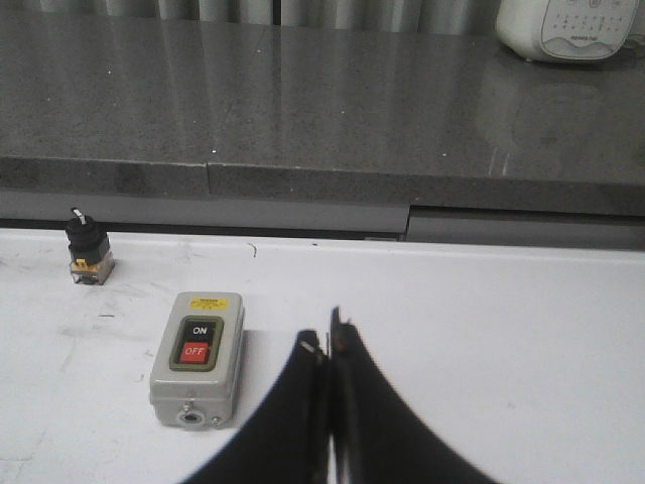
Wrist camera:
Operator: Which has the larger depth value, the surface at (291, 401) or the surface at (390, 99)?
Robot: the surface at (390, 99)
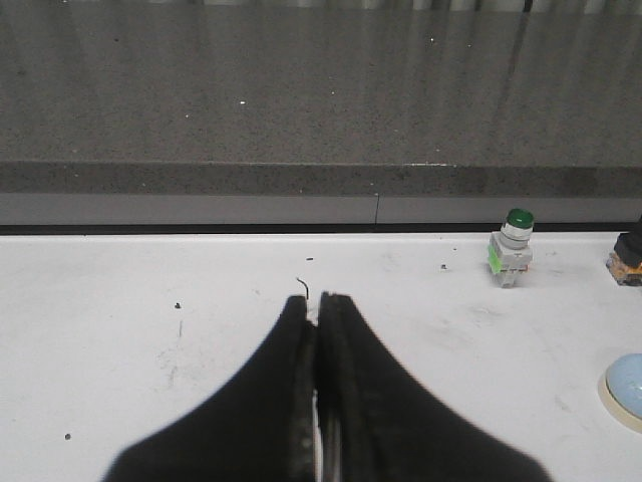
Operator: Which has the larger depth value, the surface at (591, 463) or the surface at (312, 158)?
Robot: the surface at (312, 158)
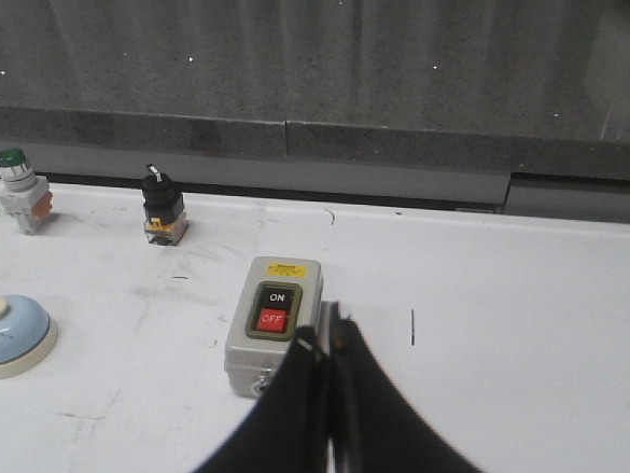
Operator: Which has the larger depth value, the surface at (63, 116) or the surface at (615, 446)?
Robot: the surface at (63, 116)
